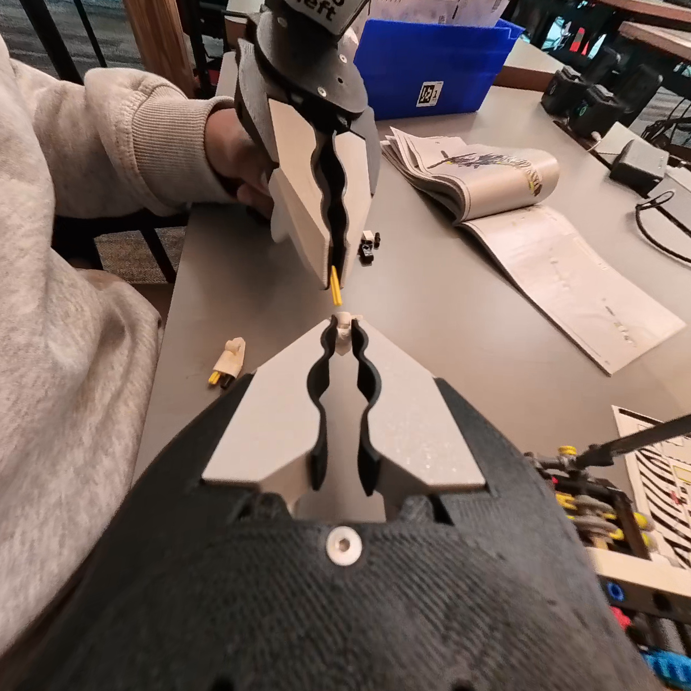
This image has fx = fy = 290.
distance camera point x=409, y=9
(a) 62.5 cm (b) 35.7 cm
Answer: (b) 35.7 cm
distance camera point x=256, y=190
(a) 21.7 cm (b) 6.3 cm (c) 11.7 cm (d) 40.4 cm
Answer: (a) 21.7 cm
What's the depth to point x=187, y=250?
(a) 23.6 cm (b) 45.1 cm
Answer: (a) 23.6 cm
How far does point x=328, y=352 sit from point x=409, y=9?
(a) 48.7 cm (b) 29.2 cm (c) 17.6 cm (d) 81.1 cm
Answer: (a) 48.7 cm
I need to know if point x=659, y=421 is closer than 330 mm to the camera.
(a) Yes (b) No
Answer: (a) Yes
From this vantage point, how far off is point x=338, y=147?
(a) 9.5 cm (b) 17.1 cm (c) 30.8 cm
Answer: (b) 17.1 cm
